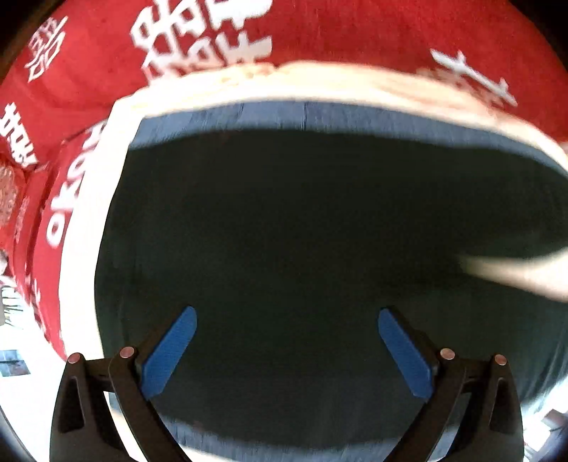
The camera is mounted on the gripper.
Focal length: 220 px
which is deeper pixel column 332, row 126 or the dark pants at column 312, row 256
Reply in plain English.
Pixel column 332, row 126 sits farther back.

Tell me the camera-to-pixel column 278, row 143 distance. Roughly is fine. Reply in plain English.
Maybe 175 mm.

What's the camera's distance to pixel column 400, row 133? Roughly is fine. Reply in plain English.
Around 165 mm.

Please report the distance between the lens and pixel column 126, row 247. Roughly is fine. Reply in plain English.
It's 174 mm away.

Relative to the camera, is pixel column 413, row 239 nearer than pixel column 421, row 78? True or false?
True

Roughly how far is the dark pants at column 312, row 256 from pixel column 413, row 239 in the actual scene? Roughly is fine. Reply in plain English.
I get 77 mm.

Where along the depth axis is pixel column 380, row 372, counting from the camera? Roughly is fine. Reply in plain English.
Depth: 122 mm.

